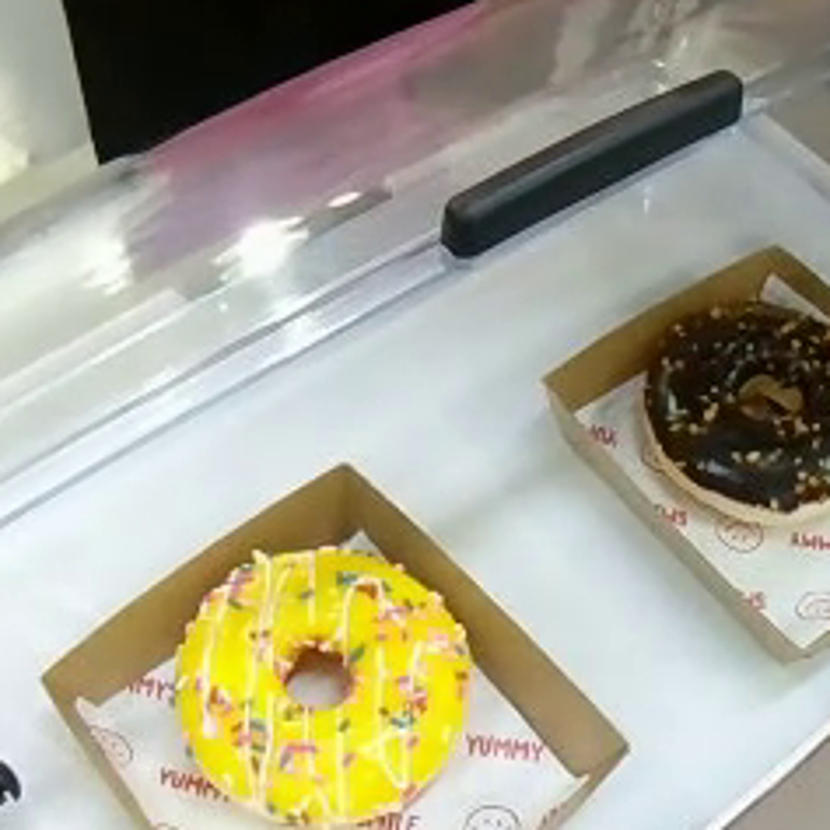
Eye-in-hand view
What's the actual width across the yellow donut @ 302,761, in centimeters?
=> roughly 9.3 centimetres
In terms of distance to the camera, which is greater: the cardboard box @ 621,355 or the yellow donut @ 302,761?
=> the cardboard box
